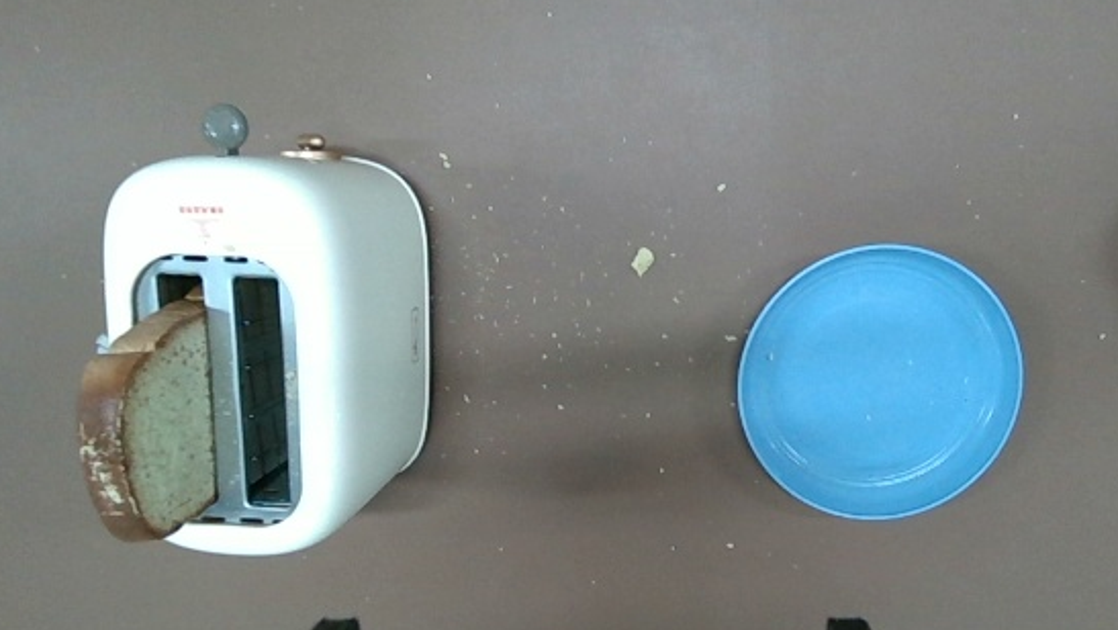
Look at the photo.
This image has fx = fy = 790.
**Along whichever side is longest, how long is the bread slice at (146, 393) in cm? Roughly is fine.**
11 cm

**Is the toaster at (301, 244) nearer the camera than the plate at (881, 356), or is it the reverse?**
the toaster

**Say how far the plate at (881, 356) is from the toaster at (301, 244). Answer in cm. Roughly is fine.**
39 cm

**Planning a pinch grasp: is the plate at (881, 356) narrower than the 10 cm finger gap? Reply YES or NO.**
NO

